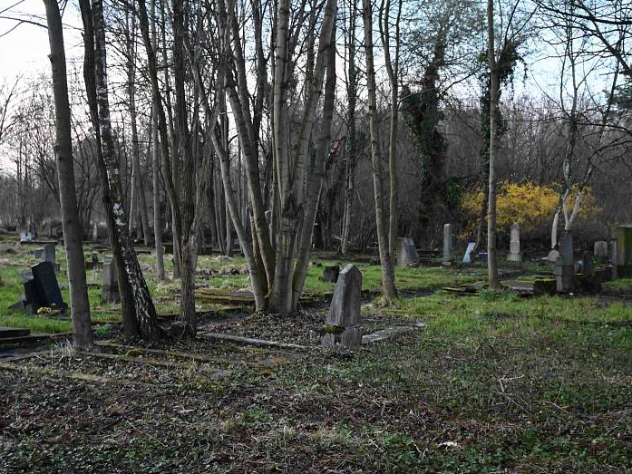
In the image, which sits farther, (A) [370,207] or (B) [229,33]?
(A) [370,207]

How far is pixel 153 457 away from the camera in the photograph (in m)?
4.57

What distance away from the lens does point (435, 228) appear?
38.4m

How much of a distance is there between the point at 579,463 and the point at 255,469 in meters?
2.15

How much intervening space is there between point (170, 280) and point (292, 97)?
645 centimetres

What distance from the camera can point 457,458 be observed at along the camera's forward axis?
4.46 m

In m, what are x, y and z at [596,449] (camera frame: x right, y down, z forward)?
(2.00, 1.52, 4.64)

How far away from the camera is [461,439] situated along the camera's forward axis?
4.90m

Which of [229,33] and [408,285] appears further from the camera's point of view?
[408,285]

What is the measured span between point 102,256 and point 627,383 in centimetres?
2620

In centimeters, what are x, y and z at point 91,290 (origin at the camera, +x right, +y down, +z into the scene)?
(-557, 133, 1637)

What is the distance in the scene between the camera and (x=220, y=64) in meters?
10.9

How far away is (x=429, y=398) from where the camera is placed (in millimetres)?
6103

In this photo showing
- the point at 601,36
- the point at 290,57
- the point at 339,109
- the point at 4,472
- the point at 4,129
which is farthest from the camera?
the point at 4,129

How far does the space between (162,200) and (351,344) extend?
131ft

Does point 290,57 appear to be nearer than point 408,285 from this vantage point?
Yes

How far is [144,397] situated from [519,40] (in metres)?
15.8

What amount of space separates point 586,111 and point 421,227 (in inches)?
1066

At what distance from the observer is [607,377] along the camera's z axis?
7031mm

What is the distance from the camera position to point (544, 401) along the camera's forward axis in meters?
5.82

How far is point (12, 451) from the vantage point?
15.5ft

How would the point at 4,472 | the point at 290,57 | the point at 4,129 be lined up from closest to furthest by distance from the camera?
1. the point at 4,472
2. the point at 290,57
3. the point at 4,129

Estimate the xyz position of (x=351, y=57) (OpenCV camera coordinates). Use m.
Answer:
(1.08, -5.46, 19.94)
